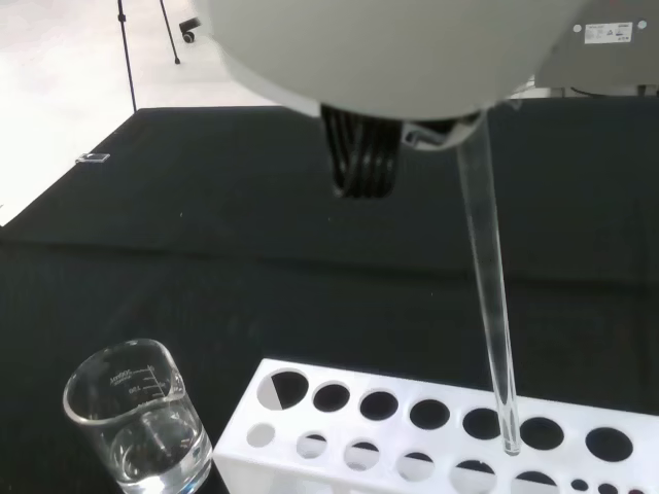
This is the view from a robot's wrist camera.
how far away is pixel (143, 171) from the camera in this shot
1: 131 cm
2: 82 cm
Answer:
2
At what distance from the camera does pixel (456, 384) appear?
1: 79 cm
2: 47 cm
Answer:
2
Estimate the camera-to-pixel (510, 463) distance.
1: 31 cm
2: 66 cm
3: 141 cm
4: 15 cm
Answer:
1
